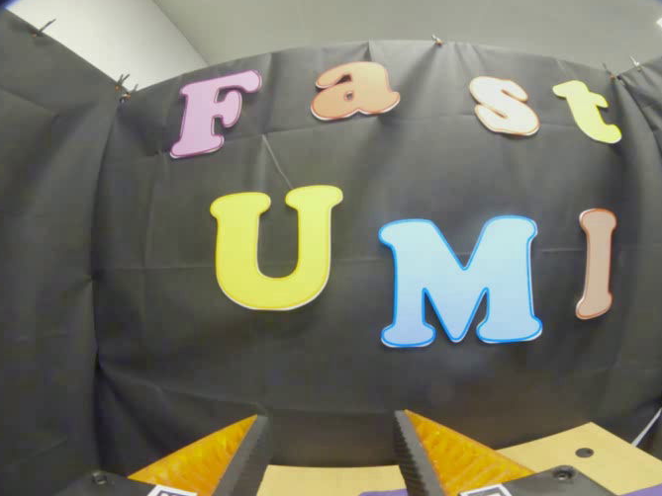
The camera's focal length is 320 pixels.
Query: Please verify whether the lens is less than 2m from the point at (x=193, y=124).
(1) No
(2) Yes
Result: 2
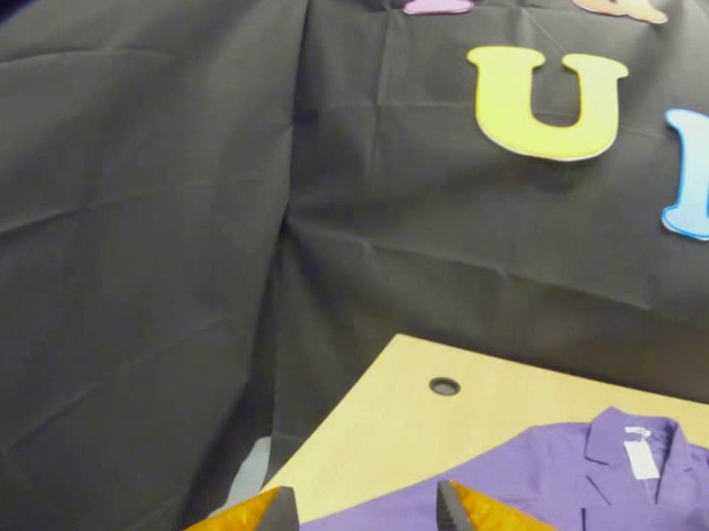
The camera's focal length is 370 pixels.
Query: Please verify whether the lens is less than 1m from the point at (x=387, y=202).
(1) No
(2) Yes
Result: 2
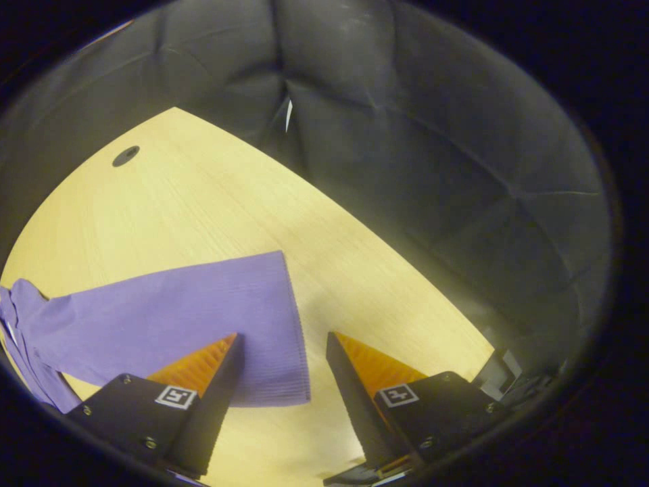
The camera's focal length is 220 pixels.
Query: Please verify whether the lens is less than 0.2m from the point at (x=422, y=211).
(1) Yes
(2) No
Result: 2
